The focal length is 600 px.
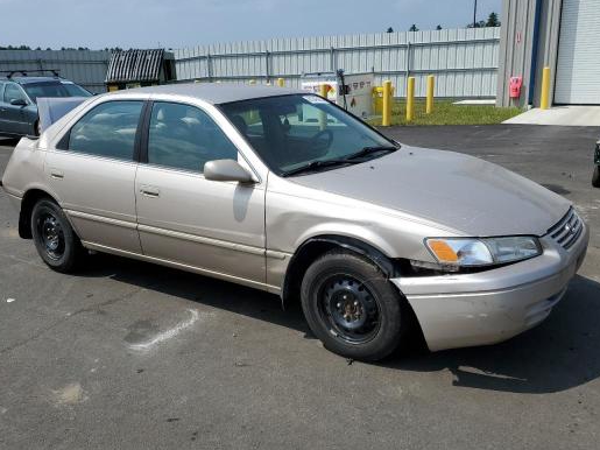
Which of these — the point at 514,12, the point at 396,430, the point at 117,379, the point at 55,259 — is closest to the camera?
the point at 396,430

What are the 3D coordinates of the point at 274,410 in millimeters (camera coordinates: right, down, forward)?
(-136, 979, 3166)

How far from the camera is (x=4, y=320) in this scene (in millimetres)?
4387

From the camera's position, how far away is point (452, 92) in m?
24.6

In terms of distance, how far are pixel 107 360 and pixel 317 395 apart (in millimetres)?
1379

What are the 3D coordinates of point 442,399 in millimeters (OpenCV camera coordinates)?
(759, 931, 3229)

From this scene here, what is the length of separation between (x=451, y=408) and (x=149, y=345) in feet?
6.39

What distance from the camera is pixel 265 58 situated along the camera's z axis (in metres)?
27.2

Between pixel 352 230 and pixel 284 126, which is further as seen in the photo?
pixel 284 126

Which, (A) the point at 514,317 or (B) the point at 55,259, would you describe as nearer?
(A) the point at 514,317

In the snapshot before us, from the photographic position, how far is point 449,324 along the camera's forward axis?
3.20 meters

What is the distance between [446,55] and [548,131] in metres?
11.2

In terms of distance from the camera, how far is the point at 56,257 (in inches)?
207

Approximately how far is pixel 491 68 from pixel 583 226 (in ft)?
69.4

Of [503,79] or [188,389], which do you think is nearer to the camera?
[188,389]

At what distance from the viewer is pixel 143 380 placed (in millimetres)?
3494

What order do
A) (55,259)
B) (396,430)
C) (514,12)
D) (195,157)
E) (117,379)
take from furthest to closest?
(514,12), (55,259), (195,157), (117,379), (396,430)

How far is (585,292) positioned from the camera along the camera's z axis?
14.8 feet

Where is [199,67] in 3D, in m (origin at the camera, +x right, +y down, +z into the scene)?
(-4.85, -7.64, 28.81)

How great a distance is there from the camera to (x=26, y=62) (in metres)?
24.5

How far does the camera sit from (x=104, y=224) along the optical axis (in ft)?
15.4

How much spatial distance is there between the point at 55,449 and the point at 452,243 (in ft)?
7.34

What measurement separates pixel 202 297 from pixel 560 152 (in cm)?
862
